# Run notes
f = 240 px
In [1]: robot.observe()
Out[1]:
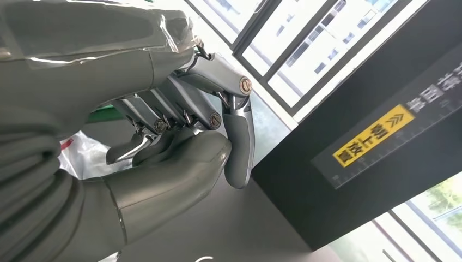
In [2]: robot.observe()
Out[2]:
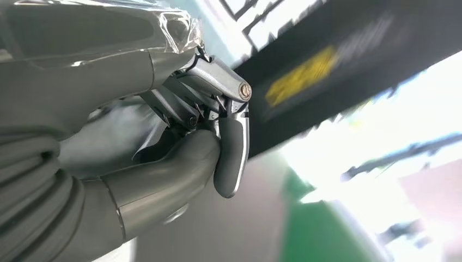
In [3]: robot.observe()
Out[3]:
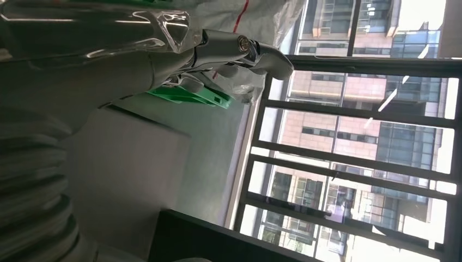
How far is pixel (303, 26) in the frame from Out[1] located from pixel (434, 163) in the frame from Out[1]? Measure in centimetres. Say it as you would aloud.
two hundred nine centimetres
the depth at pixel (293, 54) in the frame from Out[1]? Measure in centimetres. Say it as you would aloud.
two hundred twelve centimetres
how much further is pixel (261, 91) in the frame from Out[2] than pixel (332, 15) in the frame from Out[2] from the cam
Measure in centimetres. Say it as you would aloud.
seven centimetres
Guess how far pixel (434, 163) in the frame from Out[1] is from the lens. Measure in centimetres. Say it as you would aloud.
twenty-three centimetres
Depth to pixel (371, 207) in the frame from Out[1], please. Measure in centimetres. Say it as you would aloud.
twenty-seven centimetres
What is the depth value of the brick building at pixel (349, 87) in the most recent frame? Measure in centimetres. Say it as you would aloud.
two hundred ten centimetres
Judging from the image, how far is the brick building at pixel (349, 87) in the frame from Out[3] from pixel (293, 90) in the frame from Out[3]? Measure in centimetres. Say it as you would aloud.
fifty-one centimetres
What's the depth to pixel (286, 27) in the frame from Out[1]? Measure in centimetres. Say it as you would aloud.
two hundred fifteen centimetres
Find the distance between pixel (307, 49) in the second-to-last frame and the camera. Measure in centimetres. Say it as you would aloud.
twenty-nine centimetres
